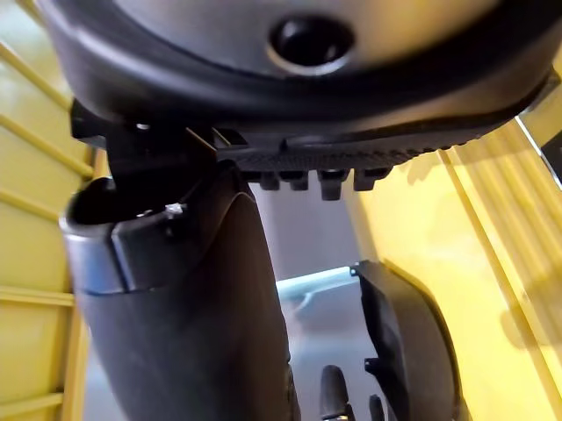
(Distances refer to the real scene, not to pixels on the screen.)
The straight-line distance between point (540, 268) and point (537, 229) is 0.6 in.
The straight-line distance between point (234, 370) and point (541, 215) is 5.3 in.
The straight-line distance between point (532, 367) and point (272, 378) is 4.3 in.
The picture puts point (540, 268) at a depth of 4.2 in.
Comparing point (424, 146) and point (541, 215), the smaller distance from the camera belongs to point (424, 146).
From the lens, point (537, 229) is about 4.3 in away.
